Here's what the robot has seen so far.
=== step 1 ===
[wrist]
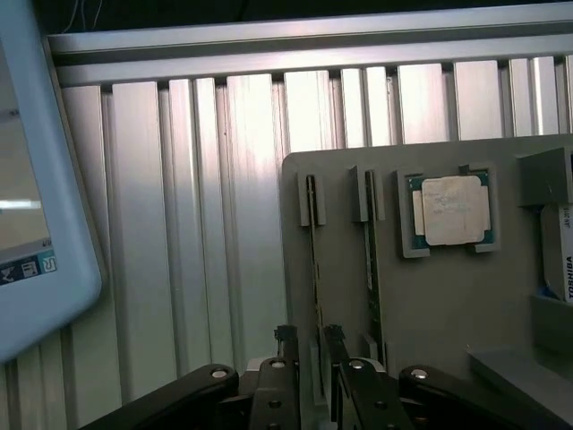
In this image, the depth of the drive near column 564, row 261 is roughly 21.3 centimeters.
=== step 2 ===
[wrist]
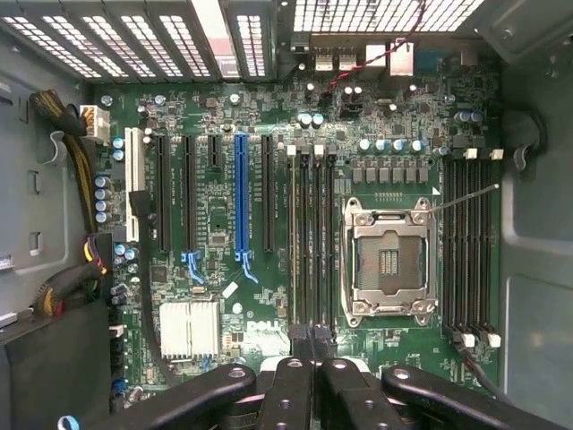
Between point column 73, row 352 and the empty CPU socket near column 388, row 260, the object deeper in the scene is the empty CPU socket near column 388, row 260.
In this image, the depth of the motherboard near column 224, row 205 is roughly 27.9 centimeters.
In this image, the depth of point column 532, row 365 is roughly 25.3 centimeters.
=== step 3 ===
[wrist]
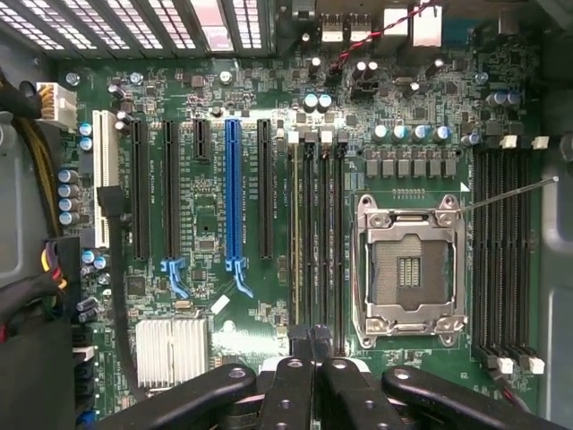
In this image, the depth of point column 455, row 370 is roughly 24.0 centimeters.
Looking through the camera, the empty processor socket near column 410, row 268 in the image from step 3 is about 23.5 centimeters away.
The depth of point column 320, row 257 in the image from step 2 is 27.9 centimeters.
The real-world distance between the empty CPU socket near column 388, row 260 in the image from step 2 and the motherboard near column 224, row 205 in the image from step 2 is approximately 13.7 centimeters.
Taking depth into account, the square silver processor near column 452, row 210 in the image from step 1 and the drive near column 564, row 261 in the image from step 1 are 7.2 centimeters apart.
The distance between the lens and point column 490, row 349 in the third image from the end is 23.7 centimeters.
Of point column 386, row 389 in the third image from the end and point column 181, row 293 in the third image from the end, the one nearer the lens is point column 386, row 389 in the third image from the end.
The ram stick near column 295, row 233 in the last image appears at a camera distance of 23.3 centimeters.
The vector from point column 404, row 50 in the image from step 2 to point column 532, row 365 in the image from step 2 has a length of 24.5 centimeters.
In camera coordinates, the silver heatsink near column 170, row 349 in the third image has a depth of 22.8 centimeters.
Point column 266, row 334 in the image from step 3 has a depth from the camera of 23.7 centimeters.
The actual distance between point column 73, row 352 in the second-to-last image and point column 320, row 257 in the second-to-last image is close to 17.8 centimeters.
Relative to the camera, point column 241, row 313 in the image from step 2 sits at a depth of 28.1 centimeters.
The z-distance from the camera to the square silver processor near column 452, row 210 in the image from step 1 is 22.4 centimeters.
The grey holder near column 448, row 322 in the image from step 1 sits 23.6 centimeters from the camera.
